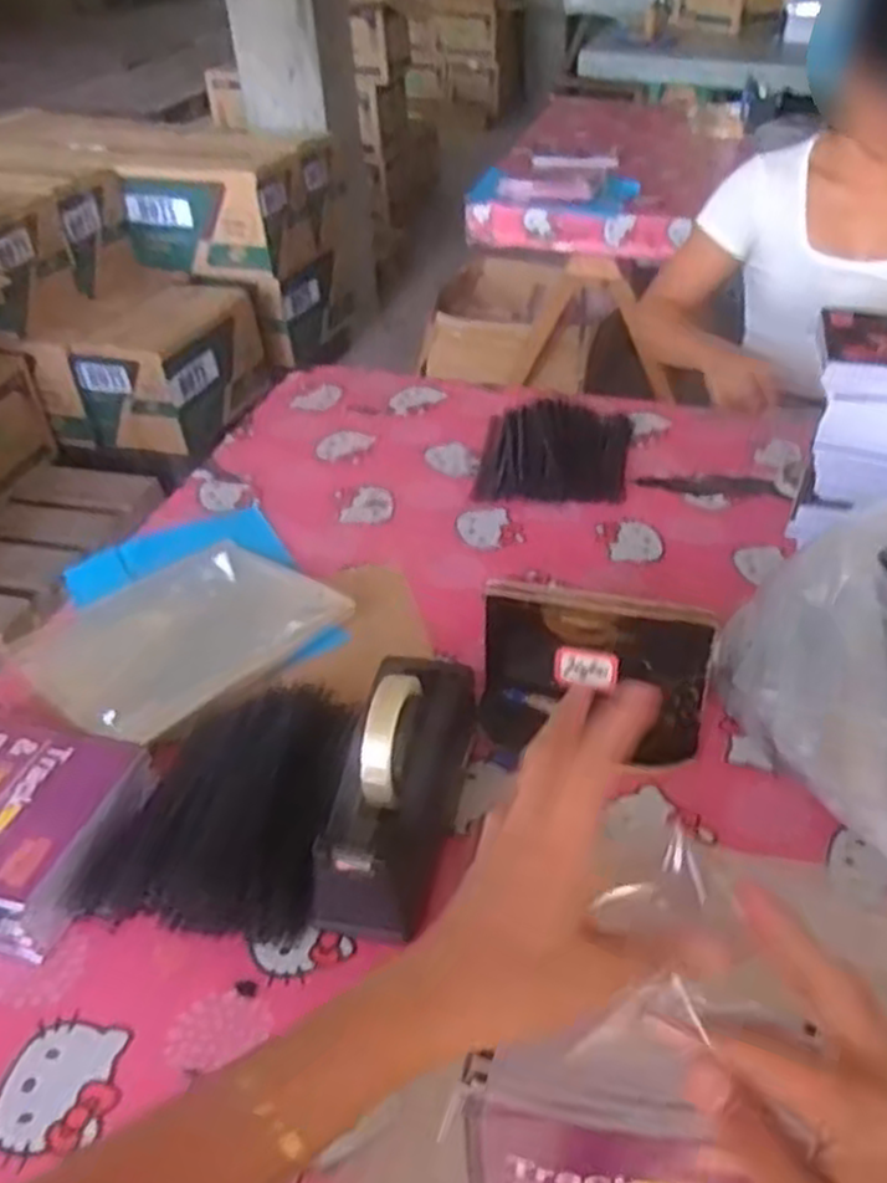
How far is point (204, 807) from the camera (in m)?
0.686
